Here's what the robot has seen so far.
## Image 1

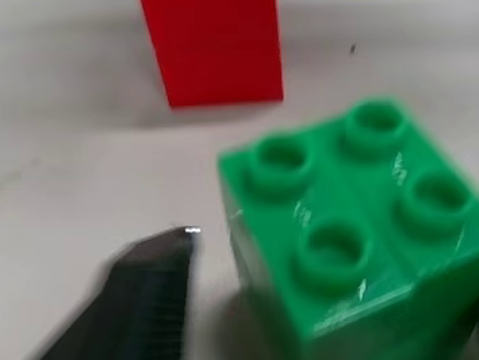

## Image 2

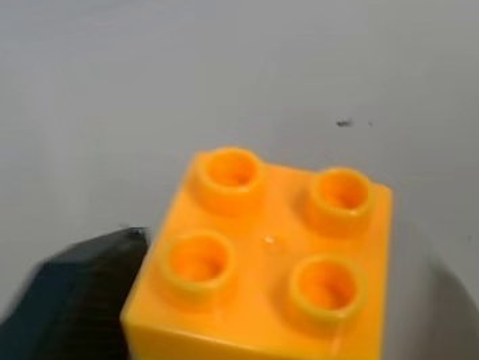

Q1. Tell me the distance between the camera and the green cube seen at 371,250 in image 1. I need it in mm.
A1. approx. 71 millimeters

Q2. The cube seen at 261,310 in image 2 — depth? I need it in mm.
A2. approx. 71 millimeters

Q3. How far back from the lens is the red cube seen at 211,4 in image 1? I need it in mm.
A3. approx. 125 millimeters

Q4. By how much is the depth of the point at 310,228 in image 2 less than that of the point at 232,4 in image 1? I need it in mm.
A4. 43 millimeters

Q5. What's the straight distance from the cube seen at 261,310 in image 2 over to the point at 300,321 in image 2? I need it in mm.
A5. approx. 6 millimeters

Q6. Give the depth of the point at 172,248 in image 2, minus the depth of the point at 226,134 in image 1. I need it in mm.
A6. -66 millimeters

